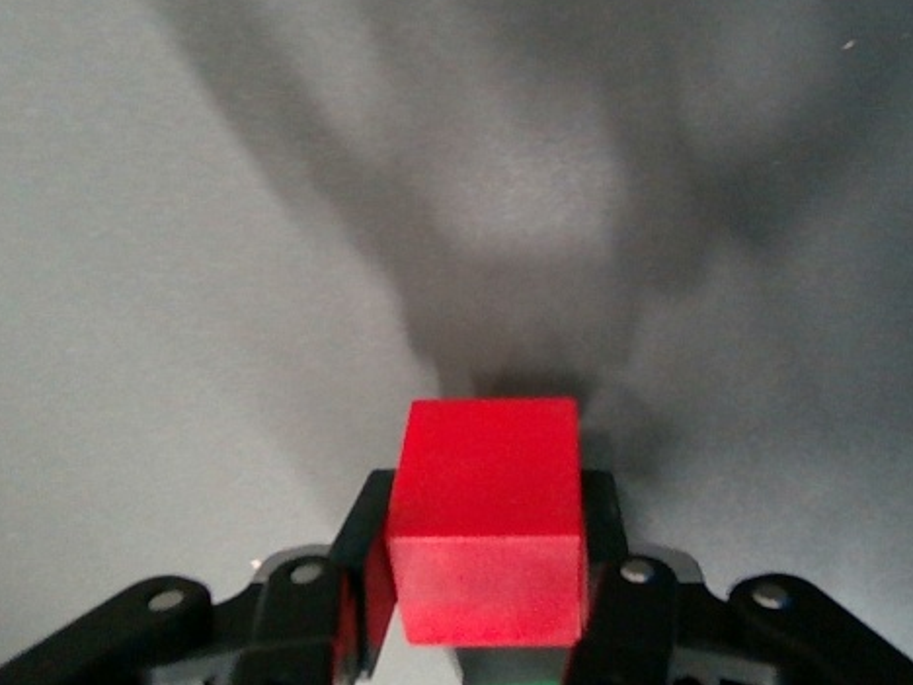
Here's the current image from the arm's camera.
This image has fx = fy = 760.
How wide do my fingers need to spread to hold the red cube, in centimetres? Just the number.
3.4
